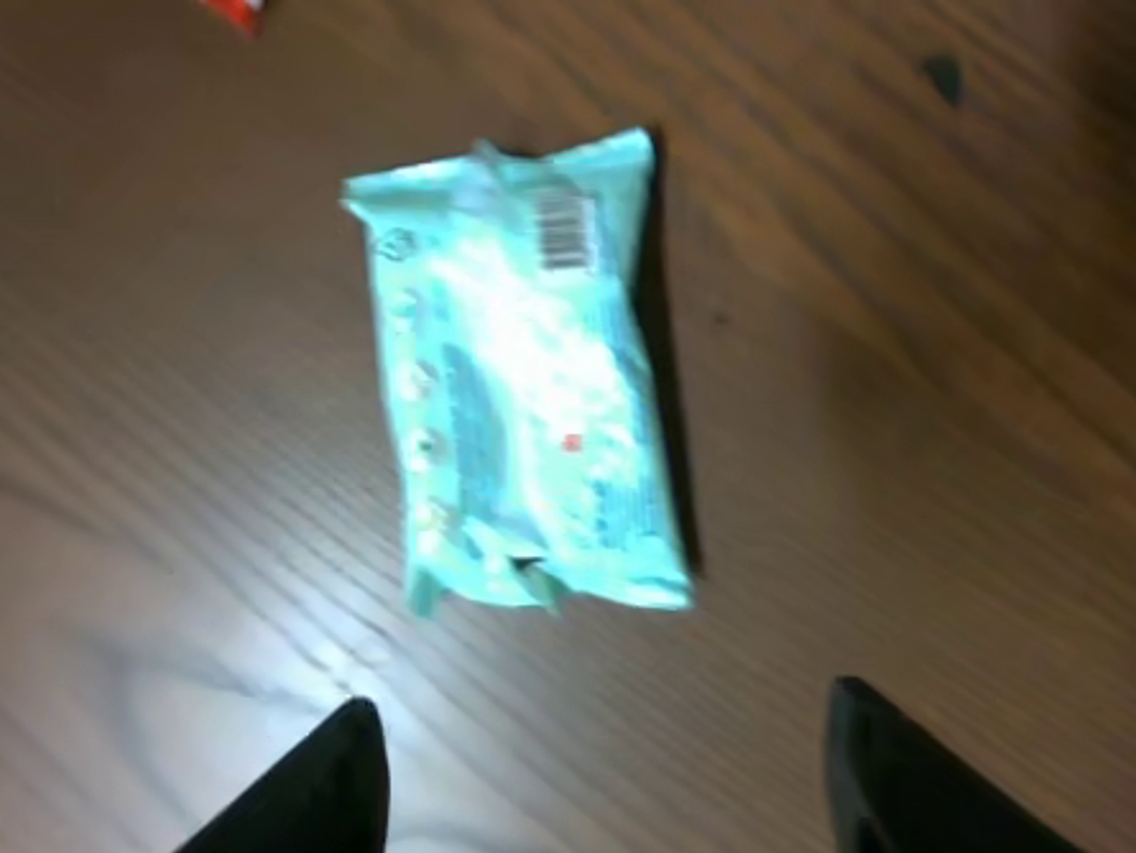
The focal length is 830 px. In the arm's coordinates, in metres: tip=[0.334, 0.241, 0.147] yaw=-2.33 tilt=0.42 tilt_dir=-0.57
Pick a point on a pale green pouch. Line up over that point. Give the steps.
Pale green pouch: at (501, 231)
Going straight down, the gripper lands at: (628, 571)
Error right in the image ~ -0.034 m
Error up in the image ~ 0.092 m
Image right, in the arm's axes = (cos(yaw), sin(yaw)) = (cos(-2.33), sin(-2.33)) = (-0.688, -0.725)
Image up, in the arm's axes = (-sin(yaw), cos(yaw)) = (0.725, -0.688)
Move = error right * image right + error up * image up = -0.034 * (-0.688, -0.725) + 0.092 * (0.725, -0.688) = (0.090, -0.039) m
Goal = tip + move = (0.334, 0.241) + (0.090, -0.039) = (0.424, 0.202) m
Length of the move = sqrt(0.090**2 + (-0.039)**2) = 0.098 m
Lined up already (within 0.02 m)? 0.098 >= 0.02, so no
